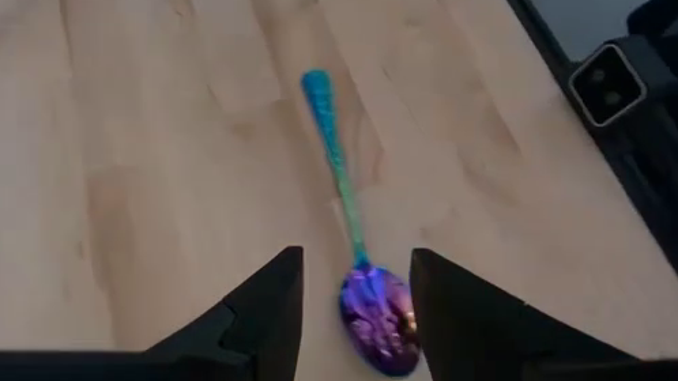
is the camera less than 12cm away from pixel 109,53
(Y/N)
N
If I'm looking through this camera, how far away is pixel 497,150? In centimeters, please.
approximately 30.9cm
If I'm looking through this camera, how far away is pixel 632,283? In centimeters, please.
approximately 28.2cm
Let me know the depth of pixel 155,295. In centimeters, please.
approximately 24.5cm
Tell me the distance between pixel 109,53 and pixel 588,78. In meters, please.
approximately 0.334m
